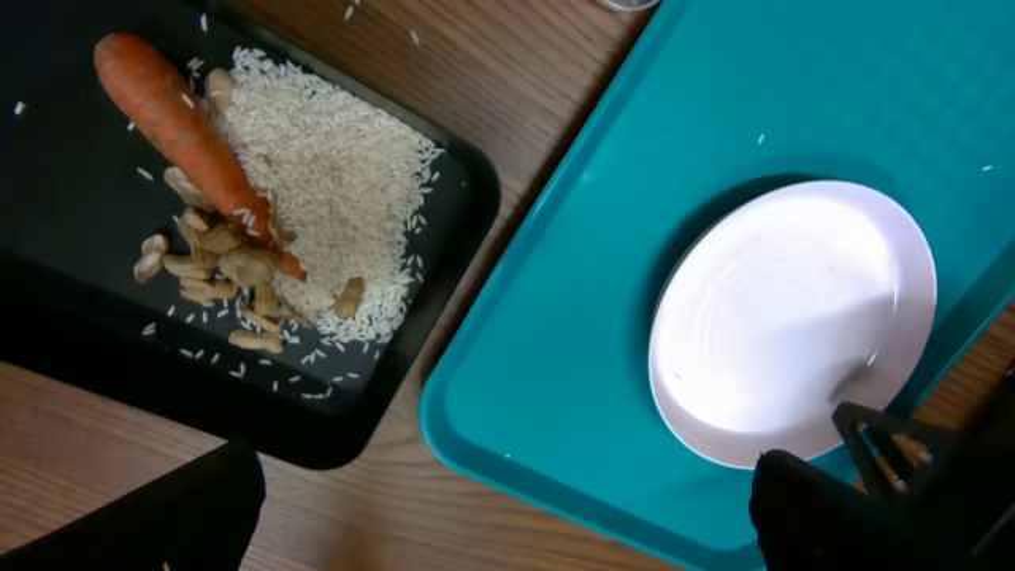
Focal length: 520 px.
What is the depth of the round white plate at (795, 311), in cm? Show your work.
Actual size ≈ 18.9 cm
Opposite edges: (667, 423), (913, 223)
Size in the image = √((913 - 667)² + (423 - 223)²) = 317 px
Depth = focal length × actual size / size in the image = 520 × 18.9 / 317 = 31.0 cm
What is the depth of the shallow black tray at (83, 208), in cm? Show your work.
Actual size ≈ 18.8 cm
Opposite edges: (146, 408), (277, 36)
Size in the image = √((277 - 146)² + (408 - 36)²) = 394 px
Depth = focal length × actual size / size in the image = 520 × 18.8 / 394 = 24.8 cm
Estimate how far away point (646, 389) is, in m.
0.33
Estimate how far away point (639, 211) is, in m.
0.29
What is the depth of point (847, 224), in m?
0.31
